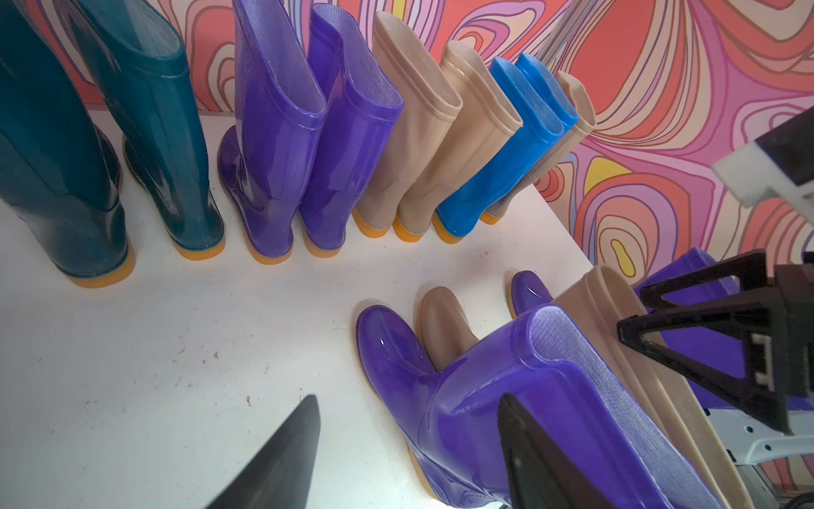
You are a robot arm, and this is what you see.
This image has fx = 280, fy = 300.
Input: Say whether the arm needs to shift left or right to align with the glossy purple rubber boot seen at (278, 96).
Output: left
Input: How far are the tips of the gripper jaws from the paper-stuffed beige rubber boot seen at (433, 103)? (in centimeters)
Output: 28.7cm
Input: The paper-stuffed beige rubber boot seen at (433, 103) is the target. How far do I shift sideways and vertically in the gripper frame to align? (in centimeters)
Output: 2.7cm right, 8.2cm up
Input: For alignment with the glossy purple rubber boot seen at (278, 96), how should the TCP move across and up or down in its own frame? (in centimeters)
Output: 9.5cm left, 8.8cm up
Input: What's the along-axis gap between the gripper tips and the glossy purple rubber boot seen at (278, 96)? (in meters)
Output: 0.170m
